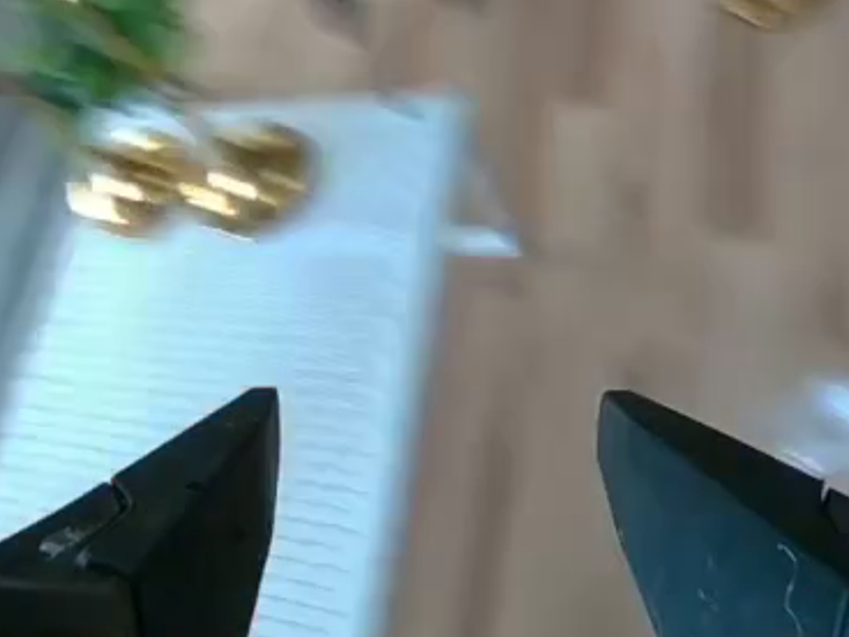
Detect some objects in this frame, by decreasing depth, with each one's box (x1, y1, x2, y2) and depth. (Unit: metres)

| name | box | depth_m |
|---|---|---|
| gold metal knob | [67, 132, 194, 238] | 0.409 |
| gold metal knob | [180, 122, 314, 235] | 0.389 |

